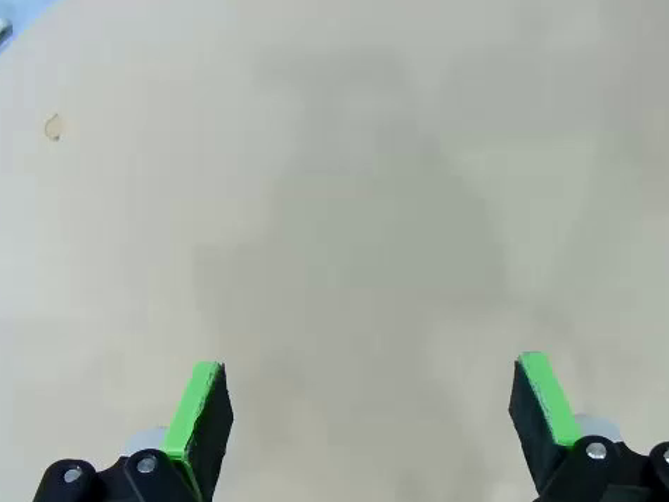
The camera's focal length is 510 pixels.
1. Checking: how far is the point at (35, 456) from my camera right now? Roughly is fine. Reply in plain English.
11 inches from the camera.
2. distance from camera to the point at (16, 467)? Roughly is fine. Reply in plain English.
11 inches or so.
3. The point at (97, 301) from the point at (100, 145), distance? Roughly is fine. Reply in plain English.
Approximately 4 inches.
4. Guess how far the point at (163, 377) is from the lens. Roughly is fine. Reply in plain English.
It's about 11 inches away.
5. What distance is the point at (97, 301) from the camera at? Roughly is fine. Reply in plain English.
The camera is 11 inches from the point at (97, 301).
